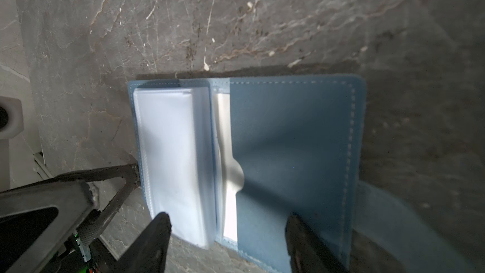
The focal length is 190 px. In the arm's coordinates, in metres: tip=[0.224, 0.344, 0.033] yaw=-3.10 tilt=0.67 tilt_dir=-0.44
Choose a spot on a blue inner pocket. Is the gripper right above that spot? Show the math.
Blue inner pocket: at (291, 144)
Spot straight below the gripper: (243, 204)
Gap right in the image ≈ 0.026 m
Gap up in the image ≈ 0.039 m
Image right, in the arm's axes = (cos(yaw), sin(yaw)) = (cos(-3.10), sin(-3.10)) = (-0.999, -0.042)
Image up, in the arm's axes = (-sin(yaw), cos(yaw)) = (0.042, -0.999)
Move = gap right × image right + gap up × image up = 0.026 × (-0.999, -0.042) + 0.039 × (0.042, -0.999) = (-0.024, -0.040) m
Target = tip + move = (0.224, 0.344) + (-0.024, -0.040) = (0.200, 0.304) m
Distance to move = √((-0.024)² + (-0.040)²) = 0.047 m
Lined up (within 0.02 m)? 0.047 ≥ 0.02, so no
